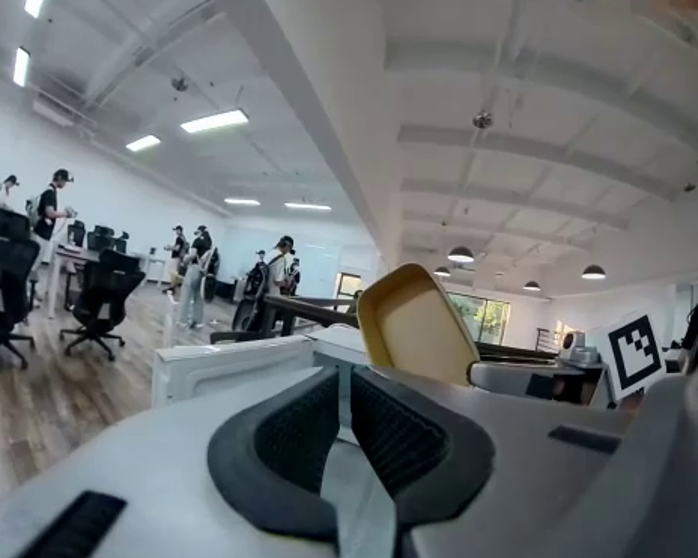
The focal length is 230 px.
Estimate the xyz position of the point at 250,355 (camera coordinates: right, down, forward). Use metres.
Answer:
(-0.175, 0.140, 0.383)

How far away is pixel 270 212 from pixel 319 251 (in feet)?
6.124

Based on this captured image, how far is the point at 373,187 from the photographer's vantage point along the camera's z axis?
2.682 metres

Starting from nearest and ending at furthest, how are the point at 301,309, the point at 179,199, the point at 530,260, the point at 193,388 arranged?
the point at 193,388
the point at 301,309
the point at 179,199
the point at 530,260

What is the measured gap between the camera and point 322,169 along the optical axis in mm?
4862

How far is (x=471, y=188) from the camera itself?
4204 mm

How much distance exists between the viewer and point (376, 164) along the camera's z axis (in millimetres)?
2585

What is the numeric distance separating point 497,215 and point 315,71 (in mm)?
5390

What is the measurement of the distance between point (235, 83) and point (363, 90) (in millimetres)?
2346

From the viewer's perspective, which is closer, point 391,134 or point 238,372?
point 238,372

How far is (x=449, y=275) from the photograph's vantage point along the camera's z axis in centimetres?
588.0

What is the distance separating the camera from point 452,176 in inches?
161.10

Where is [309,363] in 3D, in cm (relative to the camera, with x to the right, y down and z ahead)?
(-10.3, 22.1, 57.7)

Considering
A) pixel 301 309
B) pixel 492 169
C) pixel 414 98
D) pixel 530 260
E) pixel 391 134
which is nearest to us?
pixel 301 309

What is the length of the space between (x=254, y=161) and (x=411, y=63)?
426.7cm

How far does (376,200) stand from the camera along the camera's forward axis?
300.5cm

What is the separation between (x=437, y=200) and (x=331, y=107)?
4241mm

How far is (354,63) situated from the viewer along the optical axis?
4.272 ft

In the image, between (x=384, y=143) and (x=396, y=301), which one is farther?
(x=384, y=143)

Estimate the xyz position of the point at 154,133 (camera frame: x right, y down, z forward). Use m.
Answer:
(-4.372, -3.152, 3.473)

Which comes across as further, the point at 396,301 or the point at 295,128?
the point at 295,128

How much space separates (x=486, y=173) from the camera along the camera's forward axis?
3632mm

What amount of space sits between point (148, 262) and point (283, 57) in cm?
557.4
